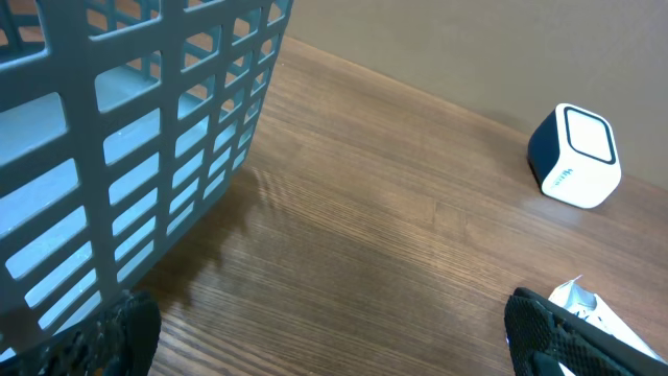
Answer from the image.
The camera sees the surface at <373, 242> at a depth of 30.8 centimetres.
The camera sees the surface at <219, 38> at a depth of 13.9 centimetres.
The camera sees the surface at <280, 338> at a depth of 22.4 centimetres.
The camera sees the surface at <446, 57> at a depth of 54.4 centimetres.
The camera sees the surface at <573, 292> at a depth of 32.3 centimetres.
